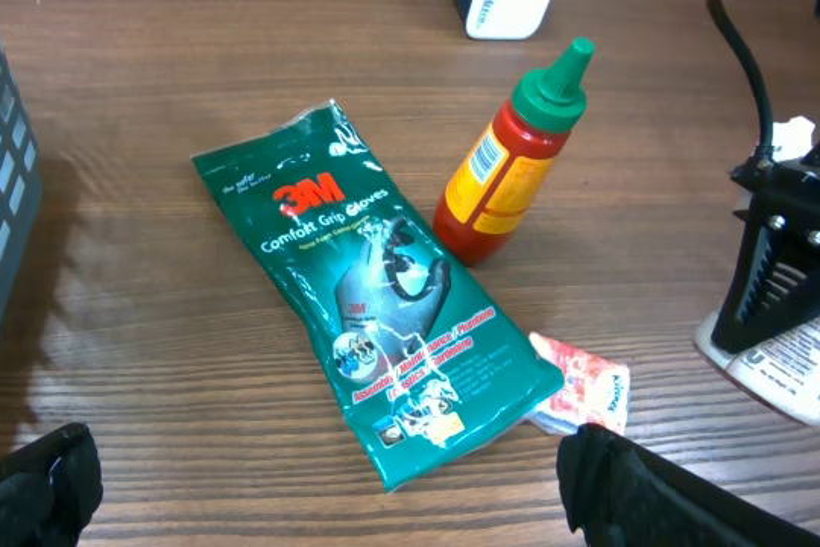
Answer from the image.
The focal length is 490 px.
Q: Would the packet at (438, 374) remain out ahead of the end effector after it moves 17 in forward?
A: No
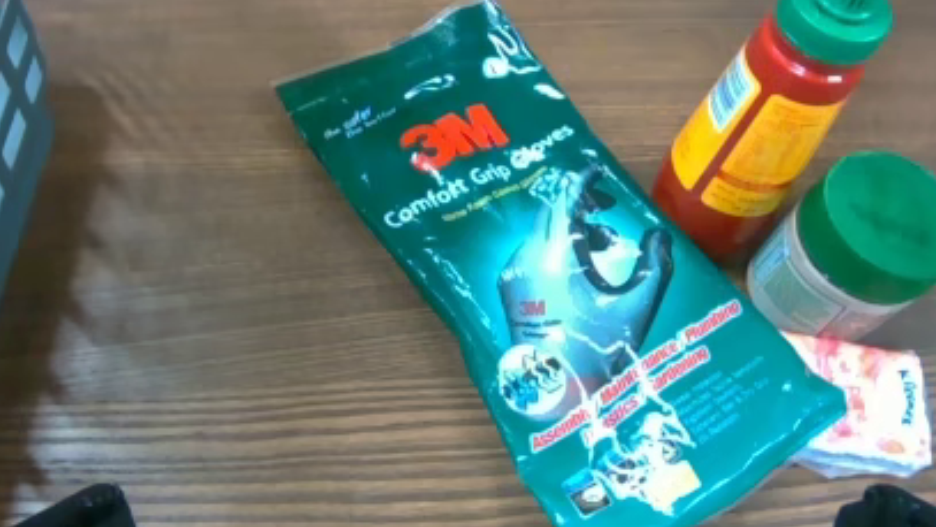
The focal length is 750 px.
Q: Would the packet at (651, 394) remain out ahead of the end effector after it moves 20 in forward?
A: No
